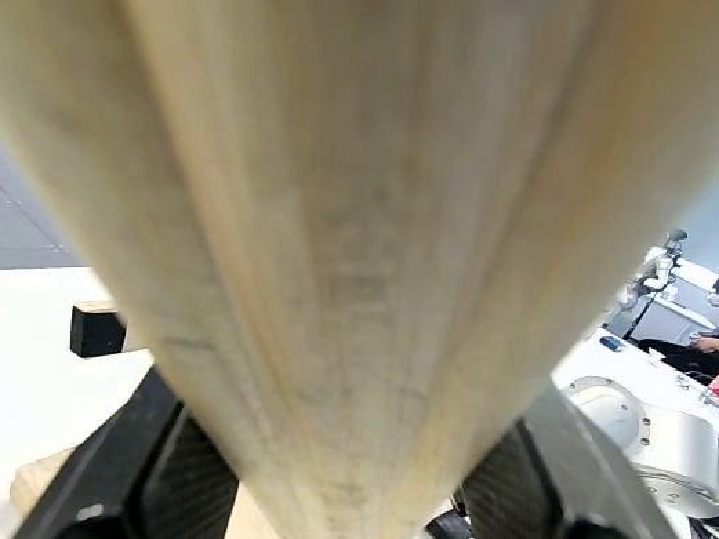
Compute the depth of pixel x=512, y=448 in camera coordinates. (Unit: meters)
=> 0.058 m.
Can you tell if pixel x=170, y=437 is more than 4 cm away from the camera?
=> Yes.
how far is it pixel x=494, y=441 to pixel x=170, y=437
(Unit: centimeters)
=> 4.7 cm.
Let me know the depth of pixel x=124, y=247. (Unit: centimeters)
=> 3.9 cm.
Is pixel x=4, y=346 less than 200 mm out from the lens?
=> No.
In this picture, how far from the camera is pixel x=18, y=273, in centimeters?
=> 42.7 cm.
